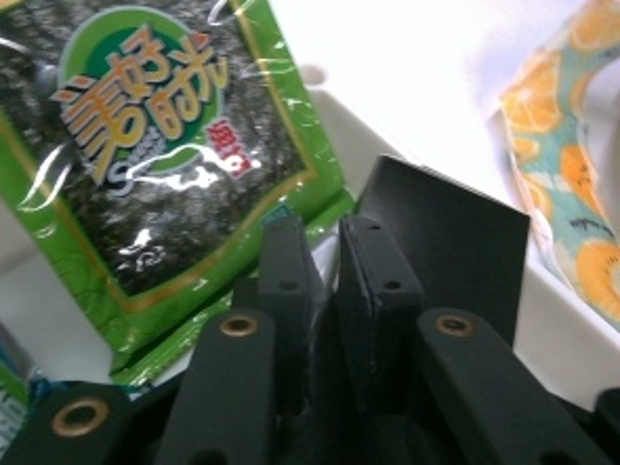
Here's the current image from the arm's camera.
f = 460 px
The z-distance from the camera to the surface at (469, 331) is 72 millimetres.
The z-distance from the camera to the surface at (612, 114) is 269 millimetres.
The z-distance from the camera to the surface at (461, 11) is 296 millimetres.
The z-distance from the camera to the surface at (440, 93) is 253 millimetres.
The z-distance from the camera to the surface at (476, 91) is 260 millimetres.
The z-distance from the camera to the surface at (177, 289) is 147 millimetres.
